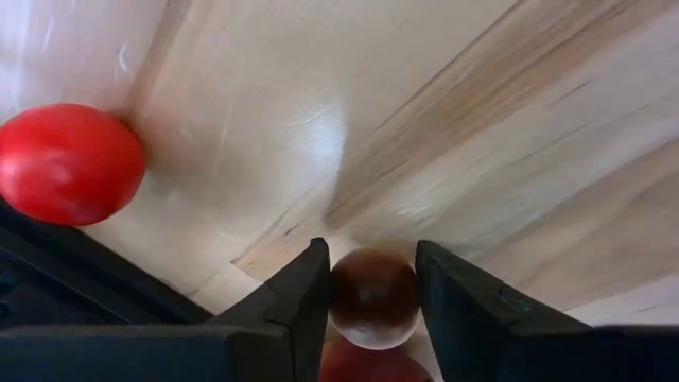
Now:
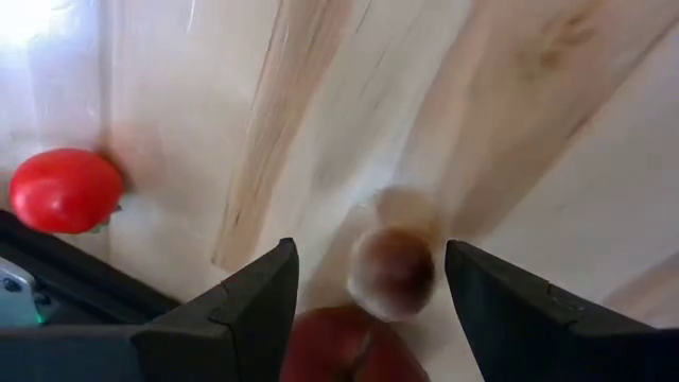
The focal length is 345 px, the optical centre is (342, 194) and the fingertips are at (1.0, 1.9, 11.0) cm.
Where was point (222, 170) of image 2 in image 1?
[295, 181]
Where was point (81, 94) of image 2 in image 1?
[119, 41]
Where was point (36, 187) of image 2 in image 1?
[32, 149]
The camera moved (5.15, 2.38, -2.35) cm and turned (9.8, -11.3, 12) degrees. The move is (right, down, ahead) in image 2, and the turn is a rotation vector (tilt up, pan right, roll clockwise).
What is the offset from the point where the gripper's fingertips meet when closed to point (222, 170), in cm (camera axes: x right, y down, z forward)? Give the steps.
Match in image 1: (295, 181)
Lens distortion: small
With the camera's turn undone = (295, 181) rotated by (-9.8, 11.3, -12) degrees = (367, 243)
Disparity in x = 367 - 222 = 145 px
Pixels from centre = 367 - 342 = 25 px
Depth = (focal length · move right - pixels from centre · move ahead) / disparity = (345 · 5.15 - 25 · (-2.35)) / 145 = (1776.75 - (-58.75)) / 145 = 1835.5 / 145 = 12.7 cm
Right of the camera = (x - centre x) · depth / focal length = (222 - 342) · 12.7 / 345 = -4.4 cm
Down from the camera = (y - centre y) · depth / focal length = (170 - 194) · 12.7 / 345 = -0.9 cm
Offset = (right, down, depth) - fingertips = (-4.4, -0.9, 12.7) - (1.0, 1.9, 11.0) = (-5.4, -2.8, 1.7) cm
Would closing now pinch that exact spot? no
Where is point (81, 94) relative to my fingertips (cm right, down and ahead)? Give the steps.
Match in image 1: (119, 41)
Lens distortion: small
With the camera's turn undone = (119, 41) rotated by (-9.8, 11.3, -12) degrees = (196, 154)
Disparity in x = 196 - 81 = 115 px
Pixels from centre = 196 - 342 = -146 px
Depth = (focal length · move right - pixels from centre · move ahead) / disparity = (345 · 5.15 - (-146) · (-2.35)) / 115 = (1776.75 - 343.1) / 115 = 1433.65 / 115 = 12.5 cm
Right of the camera ≈ -9.6 cm
Down from the camera ≈ -3.7 cm
Offset = (right, down, depth) - fingertips = (-9.6, -3.7, 12.5) - (1.0, 1.9, 11.0) = (-10.6, -5.6, 1.5) cm
Would closing now pinch that exact spot? no
